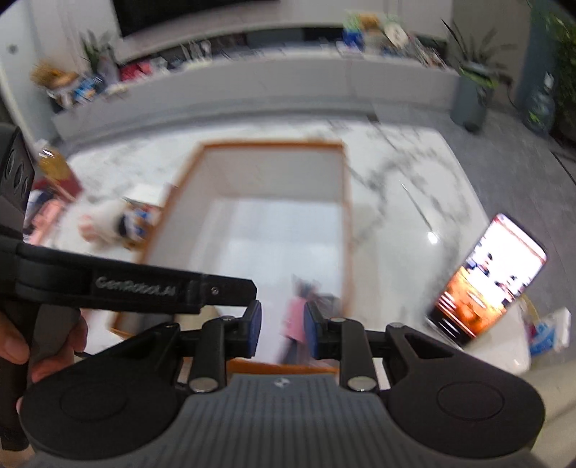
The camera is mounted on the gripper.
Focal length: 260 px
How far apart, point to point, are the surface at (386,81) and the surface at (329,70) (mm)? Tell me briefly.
A string stretched from the surface at (386,81) to the surface at (329,70) would measure 383 mm.

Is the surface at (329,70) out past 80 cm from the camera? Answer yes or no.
yes

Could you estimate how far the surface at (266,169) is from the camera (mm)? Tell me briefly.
In camera coordinates, the surface at (266,169) has a depth of 419 mm.

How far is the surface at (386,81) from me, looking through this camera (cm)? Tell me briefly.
The surface at (386,81) appears at a camera distance of 143.5 cm.

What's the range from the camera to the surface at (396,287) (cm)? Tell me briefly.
The distance from the camera to the surface at (396,287) is 34.3 cm.

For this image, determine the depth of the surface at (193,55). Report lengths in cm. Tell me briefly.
Measured from the camera, the surface at (193,55) is 155.6 cm away.

